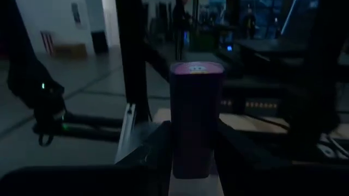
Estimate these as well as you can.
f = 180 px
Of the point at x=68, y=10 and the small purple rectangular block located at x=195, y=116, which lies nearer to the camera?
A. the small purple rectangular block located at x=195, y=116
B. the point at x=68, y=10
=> A
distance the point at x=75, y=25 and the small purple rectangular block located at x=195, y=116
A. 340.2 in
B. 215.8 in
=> B
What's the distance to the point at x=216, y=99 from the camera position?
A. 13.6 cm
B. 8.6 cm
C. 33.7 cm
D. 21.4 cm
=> B
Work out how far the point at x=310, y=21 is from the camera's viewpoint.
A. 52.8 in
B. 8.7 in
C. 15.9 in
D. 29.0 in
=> D
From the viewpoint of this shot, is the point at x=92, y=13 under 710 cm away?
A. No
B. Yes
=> B
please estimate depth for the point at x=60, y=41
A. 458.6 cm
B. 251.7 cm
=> A
